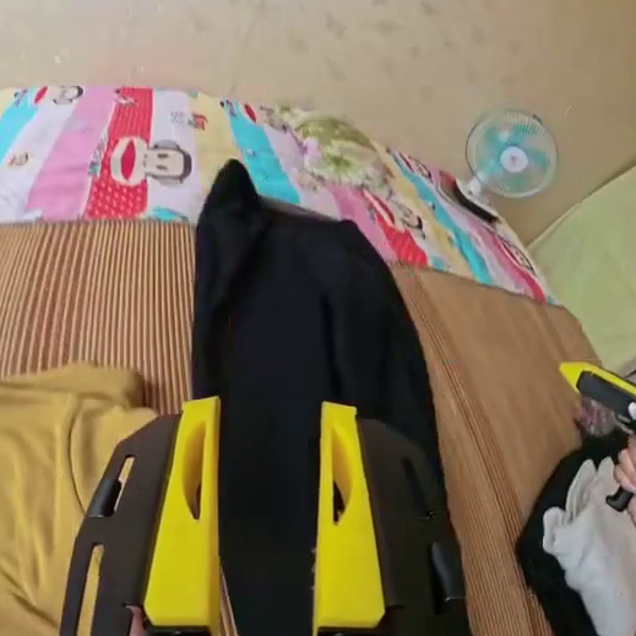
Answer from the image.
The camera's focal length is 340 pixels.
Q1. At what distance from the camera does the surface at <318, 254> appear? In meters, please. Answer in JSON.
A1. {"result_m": 0.563}

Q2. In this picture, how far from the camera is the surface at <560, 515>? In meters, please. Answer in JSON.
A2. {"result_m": 0.351}

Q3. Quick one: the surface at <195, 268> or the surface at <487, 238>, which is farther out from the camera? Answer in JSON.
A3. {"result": "surface at <487, 238>"}

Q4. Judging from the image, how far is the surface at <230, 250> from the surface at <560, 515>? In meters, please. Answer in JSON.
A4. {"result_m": 0.583}

